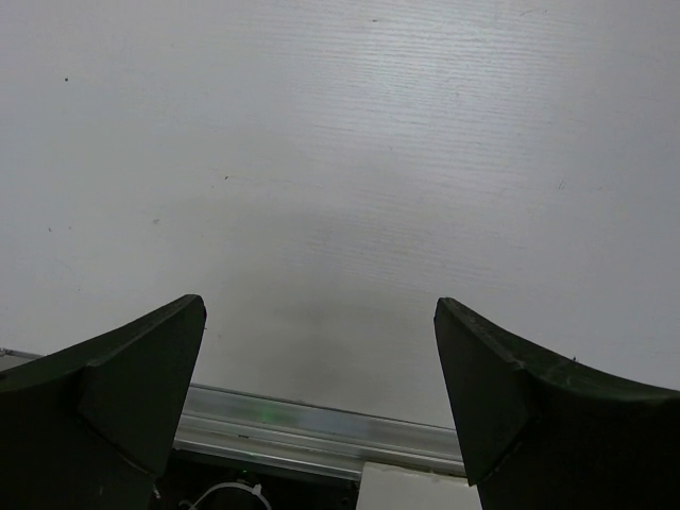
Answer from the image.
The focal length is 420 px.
### which one closer to camera, the surface at (78, 103) or the surface at (475, 379)? Tell me briefly.
the surface at (475, 379)

### In this picture, how far from the camera is the surface at (310, 376)? Tell me briefly.
Around 339 mm.

### What's the distance from my viewpoint to the surface at (363, 390)? Answer in a sentence.
The surface at (363, 390) sits about 336 mm away.

### Guess how far the surface at (257, 455) is from the lens. Answer in a sentence.
The surface at (257, 455) sits about 358 mm away.

### How far away from the viewer does the surface at (39, 157) sit? Tell me briefly.
324 mm or so.

### Please estimate how far the surface at (475, 379) lies from the surface at (39, 157). Tell me briefly.
Approximately 361 mm.

